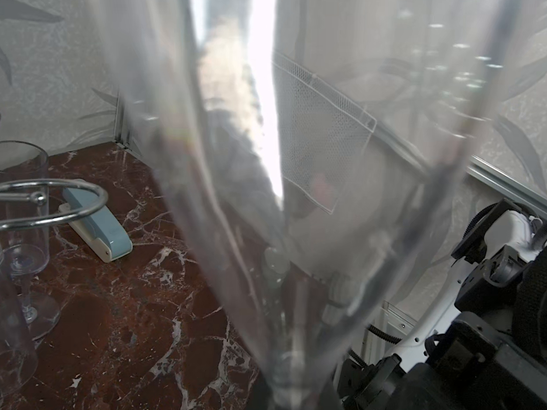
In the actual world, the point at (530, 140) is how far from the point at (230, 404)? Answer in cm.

Roughly 63.8 centimetres in a straight line.

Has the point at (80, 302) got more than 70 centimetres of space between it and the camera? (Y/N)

N

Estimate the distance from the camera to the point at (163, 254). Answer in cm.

Somewhere near 57.5 centimetres.

